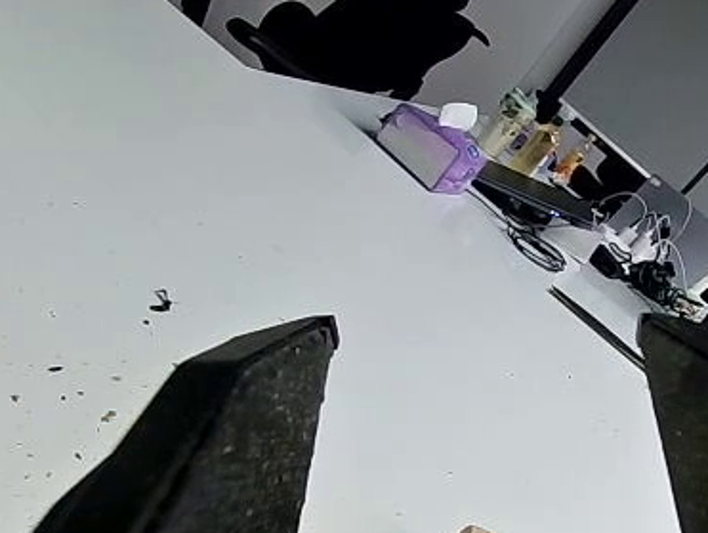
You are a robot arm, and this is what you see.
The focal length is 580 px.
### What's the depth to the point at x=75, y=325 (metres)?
Roughly 0.207 metres.

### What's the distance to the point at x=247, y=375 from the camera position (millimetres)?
The depth is 74 millimetres.

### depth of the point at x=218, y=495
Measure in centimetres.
It's about 6.5 centimetres away.

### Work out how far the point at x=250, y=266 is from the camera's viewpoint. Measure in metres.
0.300 metres from the camera.

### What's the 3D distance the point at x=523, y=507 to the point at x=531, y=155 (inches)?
Somewhere around 41.8 inches.

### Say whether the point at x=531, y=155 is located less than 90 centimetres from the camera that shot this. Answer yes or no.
No

